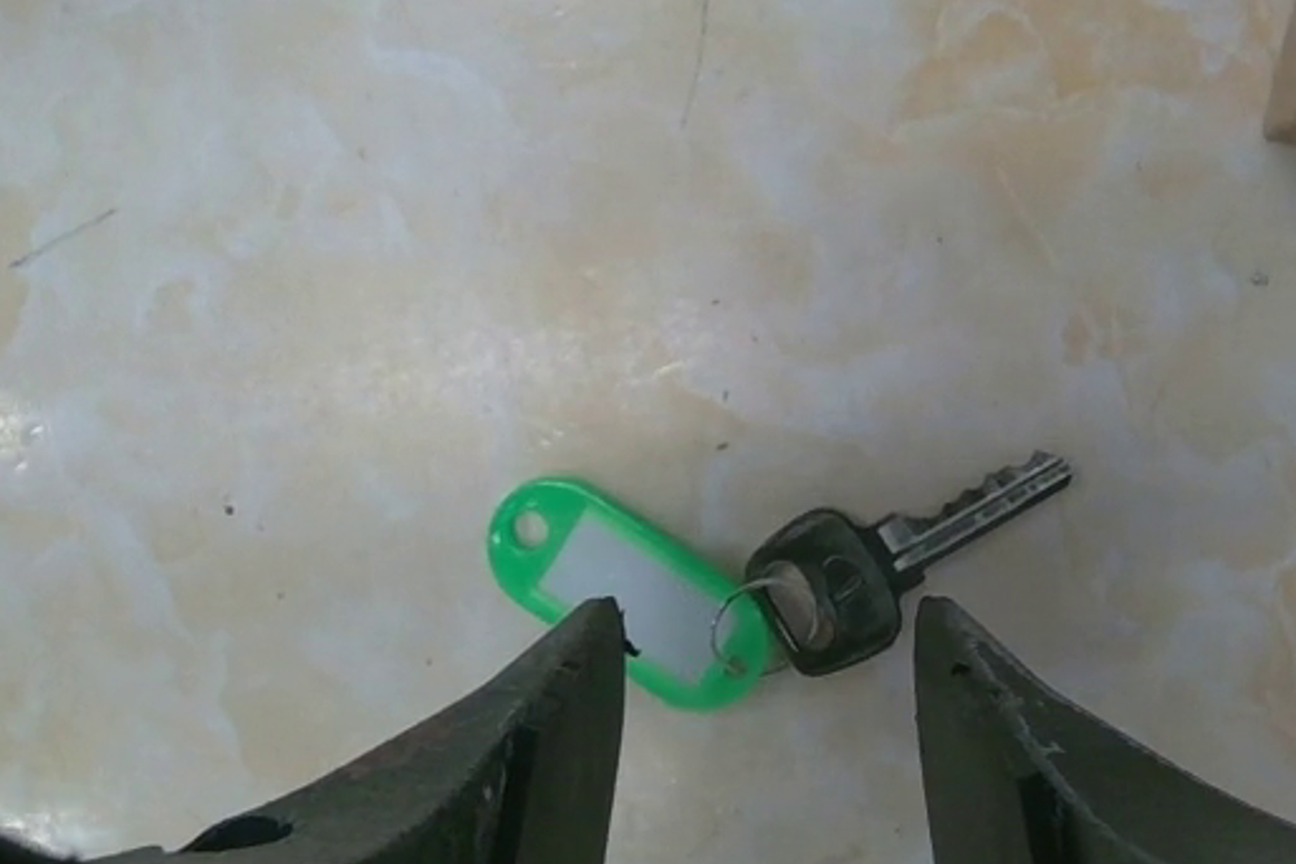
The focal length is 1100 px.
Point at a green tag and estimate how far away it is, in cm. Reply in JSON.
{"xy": [572, 549], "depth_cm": 17.3}
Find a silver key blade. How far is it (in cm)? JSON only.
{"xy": [1016, 486], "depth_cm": 17.1}
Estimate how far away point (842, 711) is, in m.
0.18
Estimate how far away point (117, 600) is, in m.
0.18
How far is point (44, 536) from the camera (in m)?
0.18
